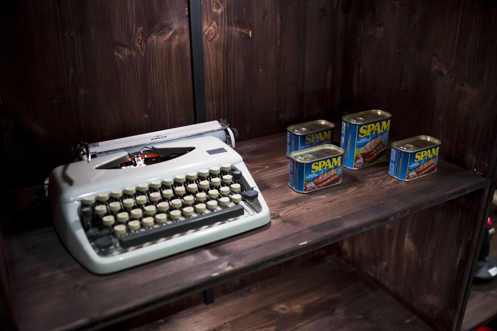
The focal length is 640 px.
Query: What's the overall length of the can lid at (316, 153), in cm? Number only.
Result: 8.9
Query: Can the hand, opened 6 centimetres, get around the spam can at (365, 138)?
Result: no
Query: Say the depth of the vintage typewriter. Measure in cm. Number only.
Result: 92.8
